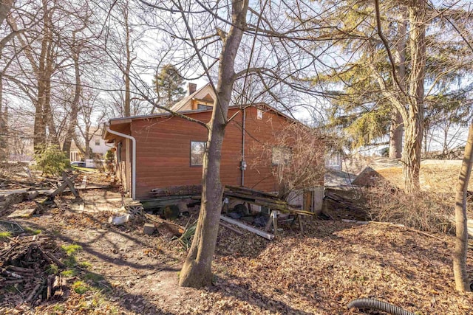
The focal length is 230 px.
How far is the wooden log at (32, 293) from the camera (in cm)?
315.0
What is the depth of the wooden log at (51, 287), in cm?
329.3
